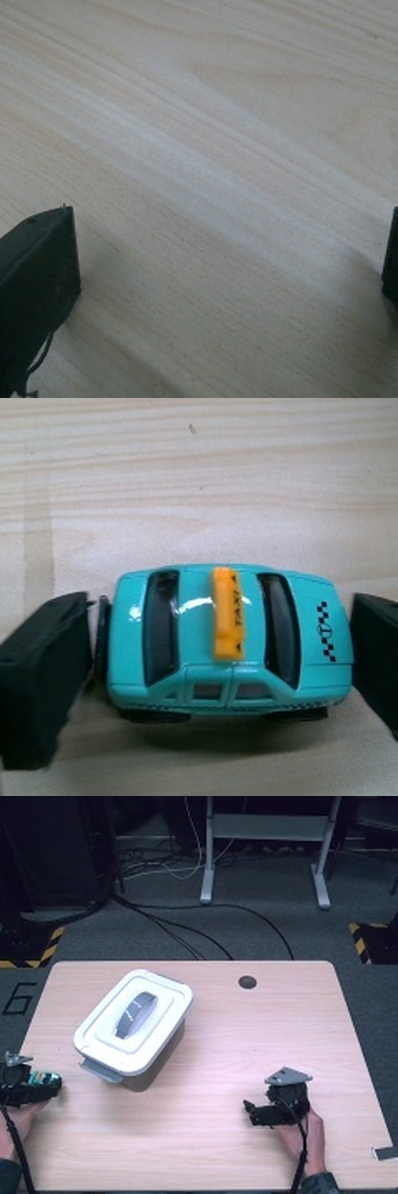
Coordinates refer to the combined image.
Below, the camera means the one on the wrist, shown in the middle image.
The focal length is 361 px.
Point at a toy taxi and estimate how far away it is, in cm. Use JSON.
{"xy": [229, 642], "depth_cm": 7.2}
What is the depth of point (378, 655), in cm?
7.9
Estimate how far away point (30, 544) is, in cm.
12.2
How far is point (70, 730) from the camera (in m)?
0.10
